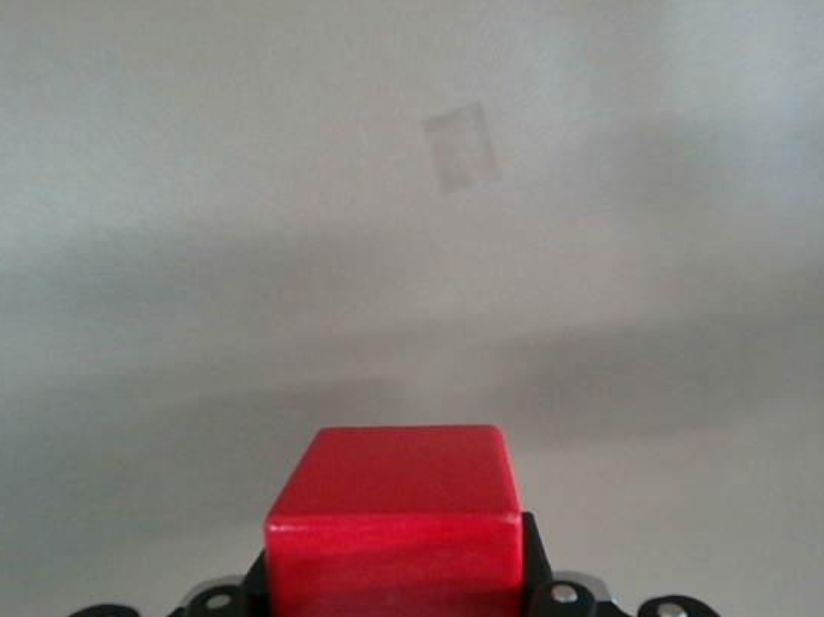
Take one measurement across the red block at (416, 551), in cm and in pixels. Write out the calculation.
Actual span ≈ 4.9 cm
Edges: (266, 551), (521, 551)
Span in pixels = 521 - 266 = 255 px
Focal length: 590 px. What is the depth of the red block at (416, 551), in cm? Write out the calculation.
Depth = focal length × actual span / span in pixels = 590 × 4.9 / 255 = 11.3 cm
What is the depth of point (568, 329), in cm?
24.5
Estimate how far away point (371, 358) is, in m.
0.242
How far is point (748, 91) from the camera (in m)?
0.229
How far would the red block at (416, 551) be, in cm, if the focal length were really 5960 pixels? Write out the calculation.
Depth = focal length × actual span / span in pixels = 5960 × 4.9 / 255 = 114.5 cm
